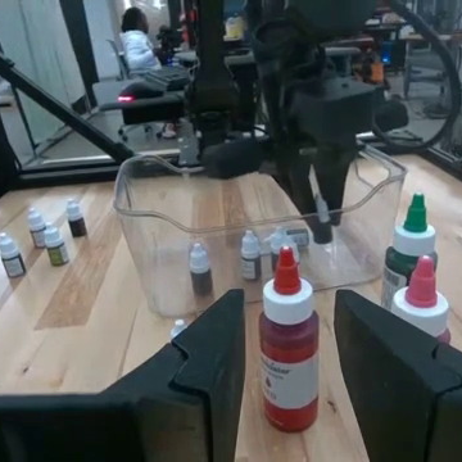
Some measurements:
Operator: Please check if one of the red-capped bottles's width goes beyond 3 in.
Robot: No.
